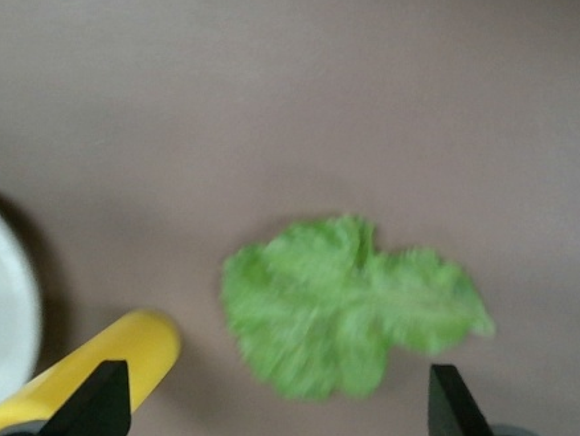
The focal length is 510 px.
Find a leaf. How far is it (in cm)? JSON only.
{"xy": [318, 305], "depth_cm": 32.4}
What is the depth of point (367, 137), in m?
0.322
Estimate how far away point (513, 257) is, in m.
0.320
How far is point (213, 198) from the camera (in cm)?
33.3
